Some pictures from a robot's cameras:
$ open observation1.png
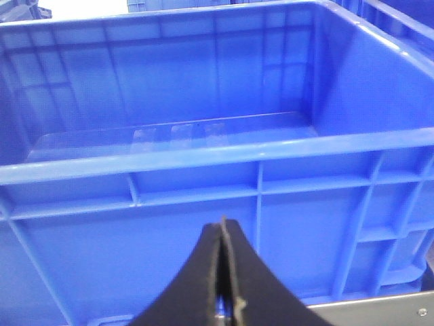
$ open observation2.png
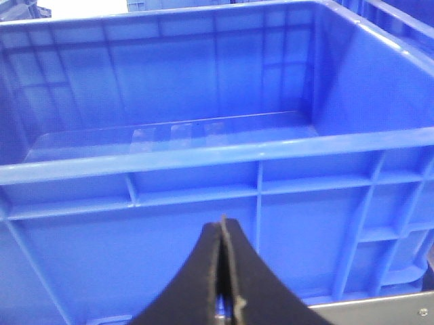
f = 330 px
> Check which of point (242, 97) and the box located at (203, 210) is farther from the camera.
point (242, 97)
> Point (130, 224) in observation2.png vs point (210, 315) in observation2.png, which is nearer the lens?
point (210, 315) in observation2.png
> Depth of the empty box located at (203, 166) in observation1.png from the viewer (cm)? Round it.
17 cm
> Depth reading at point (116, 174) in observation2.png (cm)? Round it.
16 cm
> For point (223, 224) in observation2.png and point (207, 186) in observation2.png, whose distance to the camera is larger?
point (207, 186) in observation2.png
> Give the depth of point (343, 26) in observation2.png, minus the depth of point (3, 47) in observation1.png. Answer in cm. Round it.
-6 cm
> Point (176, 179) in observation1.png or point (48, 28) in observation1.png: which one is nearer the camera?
point (176, 179) in observation1.png
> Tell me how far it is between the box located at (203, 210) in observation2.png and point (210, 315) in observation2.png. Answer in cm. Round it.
12 cm
